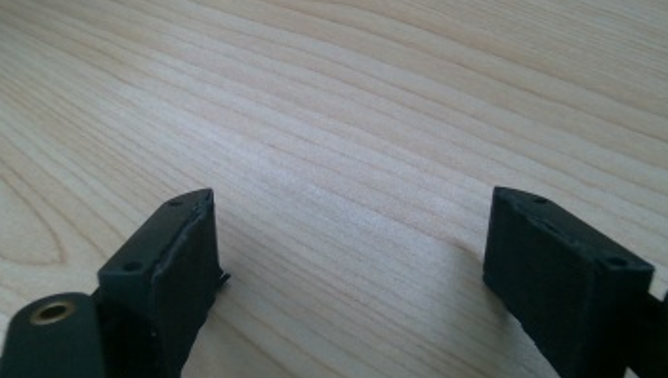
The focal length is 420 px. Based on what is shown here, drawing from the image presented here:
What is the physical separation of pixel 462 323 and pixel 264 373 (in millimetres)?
48

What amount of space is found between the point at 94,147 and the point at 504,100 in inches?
5.06

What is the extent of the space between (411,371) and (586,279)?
0.046 m

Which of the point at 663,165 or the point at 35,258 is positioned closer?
the point at 35,258

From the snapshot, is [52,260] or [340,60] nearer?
[52,260]

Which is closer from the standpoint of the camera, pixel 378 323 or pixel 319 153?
pixel 378 323

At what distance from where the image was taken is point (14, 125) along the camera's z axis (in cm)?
12.4

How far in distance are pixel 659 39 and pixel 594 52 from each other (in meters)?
0.026

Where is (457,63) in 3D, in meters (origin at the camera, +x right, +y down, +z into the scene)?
(0.042, -0.043, 0.143)

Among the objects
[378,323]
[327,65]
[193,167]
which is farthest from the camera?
[327,65]

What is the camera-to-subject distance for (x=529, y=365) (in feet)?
0.314

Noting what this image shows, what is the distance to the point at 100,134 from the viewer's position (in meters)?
0.124

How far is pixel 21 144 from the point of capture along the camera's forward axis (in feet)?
0.397

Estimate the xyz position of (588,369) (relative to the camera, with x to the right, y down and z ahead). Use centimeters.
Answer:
(4.0, 2.8, 6.6)

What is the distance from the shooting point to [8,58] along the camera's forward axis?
13.9cm

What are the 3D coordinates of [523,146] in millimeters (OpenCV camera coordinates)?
(57, -13, 127)

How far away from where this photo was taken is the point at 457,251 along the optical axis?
0.357ft

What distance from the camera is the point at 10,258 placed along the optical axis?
0.103 metres

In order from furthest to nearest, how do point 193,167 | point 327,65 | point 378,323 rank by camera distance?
point 327,65
point 193,167
point 378,323

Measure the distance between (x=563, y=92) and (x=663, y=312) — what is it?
0.096 metres

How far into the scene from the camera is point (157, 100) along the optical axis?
131mm

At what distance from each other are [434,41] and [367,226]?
0.078 metres

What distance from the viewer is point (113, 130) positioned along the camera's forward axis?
4.90 inches
